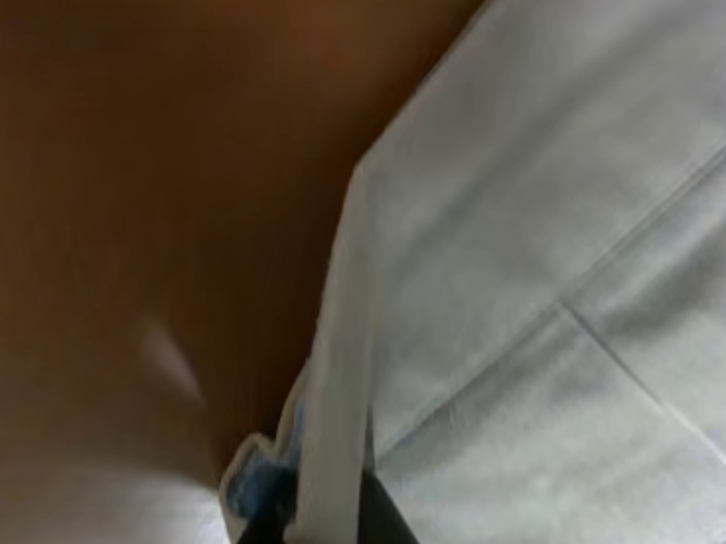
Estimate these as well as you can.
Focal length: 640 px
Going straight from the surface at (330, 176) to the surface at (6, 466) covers 5.6 centimetres.
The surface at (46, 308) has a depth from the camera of 7.4 centimetres.
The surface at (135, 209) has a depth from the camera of 7.4 centimetres.
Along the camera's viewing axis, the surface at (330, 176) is 8.4 centimetres out.
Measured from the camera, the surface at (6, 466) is 7.9 centimetres away.
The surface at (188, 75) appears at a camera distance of 7.1 centimetres.
